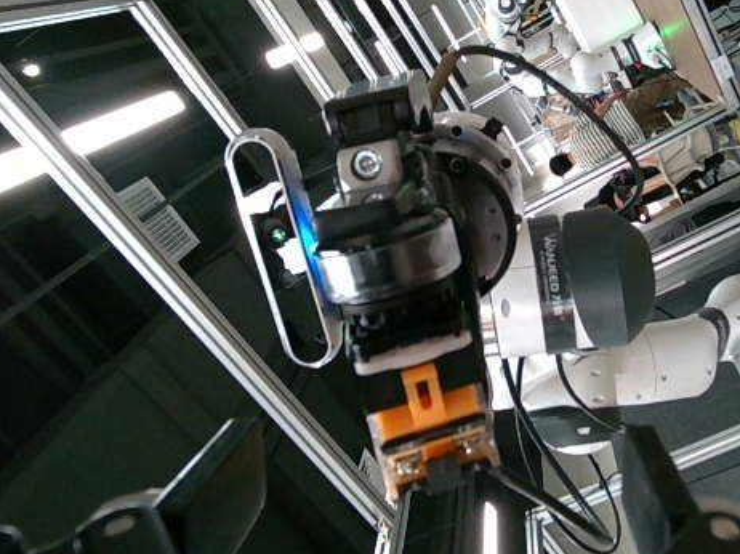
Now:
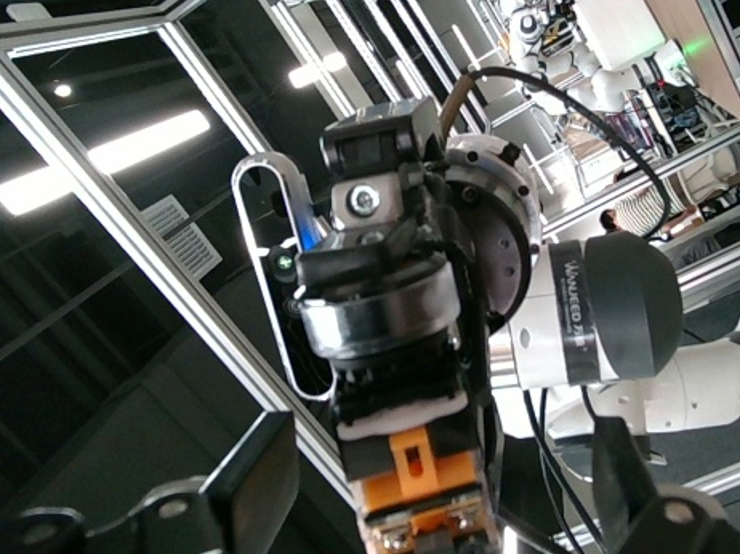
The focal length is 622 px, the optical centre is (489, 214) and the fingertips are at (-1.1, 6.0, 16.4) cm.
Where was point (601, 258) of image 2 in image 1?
[578, 232]
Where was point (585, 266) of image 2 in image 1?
[563, 239]
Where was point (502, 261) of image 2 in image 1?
[488, 228]
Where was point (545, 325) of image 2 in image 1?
[525, 296]
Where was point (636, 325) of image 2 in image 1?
[612, 296]
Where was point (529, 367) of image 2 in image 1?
[509, 336]
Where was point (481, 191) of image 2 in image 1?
[467, 162]
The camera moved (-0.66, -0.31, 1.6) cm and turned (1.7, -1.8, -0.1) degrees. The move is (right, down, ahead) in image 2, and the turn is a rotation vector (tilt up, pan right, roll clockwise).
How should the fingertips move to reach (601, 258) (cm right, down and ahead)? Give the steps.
Same point in image 1: (578, 232)
Lens distortion: small
Corrected for the turn = (578, 232) rotated by (-1.7, 1.8, 0.1) degrees = (598, 251)
Disparity in y = 251 − 258 = -7 px, too small to triangulate
Estimated depth ≈ 41.6 cm
Right of the camera = (x − centre x) × depth / focal length = (601 − 489) × 41.6 / 622 = 7.5 cm
Down from the camera = (y − centre y) × depth / focal length = (258 − 214) × 41.6 / 622 = 2.9 cm
Offset = (right, down, depth) − fingertips = (7.5, 2.9, 41.6) − (-1.1, 6.0, 16.4) = (8.6, -3.1, 25.2) cm
Between the fingers? no
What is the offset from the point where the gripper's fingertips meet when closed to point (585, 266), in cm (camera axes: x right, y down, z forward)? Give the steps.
Same point in image 1: (563, 239)
Lens distortion: small
Corrected for the turn = (563, 239) rotated by (-1.7, 1.8, 0.1) degrees = (583, 258)
Disparity in y = 258 − 266 = -8 px, too small to triangulate
Estimated depth ≈ 41.6 cm
Right of the camera = (x − centre x) × depth / focal length = (585 − 489) × 41.6 / 622 = 6.4 cm
Down from the camera = (y − centre y) × depth / focal length = (266 − 214) × 41.6 / 622 = 3.5 cm
Offset = (right, down, depth) − fingertips = (6.4, 3.5, 41.6) − (-1.1, 6.0, 16.4) = (7.5, -2.5, 25.2) cm
Between the fingers? no
